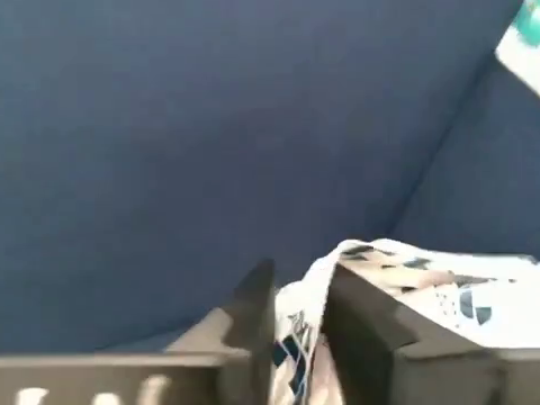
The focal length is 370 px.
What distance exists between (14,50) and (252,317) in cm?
8.7

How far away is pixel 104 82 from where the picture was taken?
10.2 cm

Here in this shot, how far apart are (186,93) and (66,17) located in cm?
3.8

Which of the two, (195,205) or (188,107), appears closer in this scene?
(188,107)

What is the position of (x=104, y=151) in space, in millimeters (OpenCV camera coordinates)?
(-54, -17, 117)

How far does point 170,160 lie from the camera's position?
0.429 feet

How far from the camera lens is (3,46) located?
8.6 centimetres

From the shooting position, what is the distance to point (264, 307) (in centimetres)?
7.3

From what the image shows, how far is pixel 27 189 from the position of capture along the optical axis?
0.383ft

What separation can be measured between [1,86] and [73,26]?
2.5 cm

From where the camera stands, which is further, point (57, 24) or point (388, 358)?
point (57, 24)

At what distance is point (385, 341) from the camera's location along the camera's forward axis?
61 millimetres

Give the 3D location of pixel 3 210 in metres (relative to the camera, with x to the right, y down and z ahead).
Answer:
(-0.089, 0.003, 0.118)

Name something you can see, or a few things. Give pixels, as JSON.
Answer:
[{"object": "white printed packet", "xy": [459, 295]}]

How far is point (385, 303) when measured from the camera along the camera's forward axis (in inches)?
2.93

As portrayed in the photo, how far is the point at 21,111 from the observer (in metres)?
0.099

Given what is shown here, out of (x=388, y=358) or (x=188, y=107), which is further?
(x=188, y=107)

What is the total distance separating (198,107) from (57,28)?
1.76 inches
